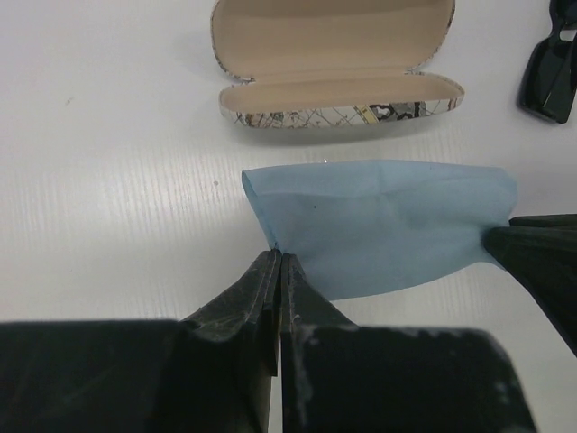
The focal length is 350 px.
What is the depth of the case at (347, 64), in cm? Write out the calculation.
Actual size ≈ 14.9 cm
Endpoints: (219, 64), (421, 64)
Size in the image = 421 - 219 = 202 px
Depth = focal length * actual size / size in the image = 350 * 14.9 / 202 = 25.8 cm
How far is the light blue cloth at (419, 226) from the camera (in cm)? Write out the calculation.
Actual size ≈ 11.0 cm
Endpoints: (266, 235), (508, 221)
Size in the image = sqrt((508 - 266)^2 + (235 - 221)^2) = 242 px
Depth = focal length * actual size / size in the image = 350 * 11.0 / 242 = 15.9 cm
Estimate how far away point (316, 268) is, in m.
0.15
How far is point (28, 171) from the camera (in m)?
0.23
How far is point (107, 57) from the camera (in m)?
0.24
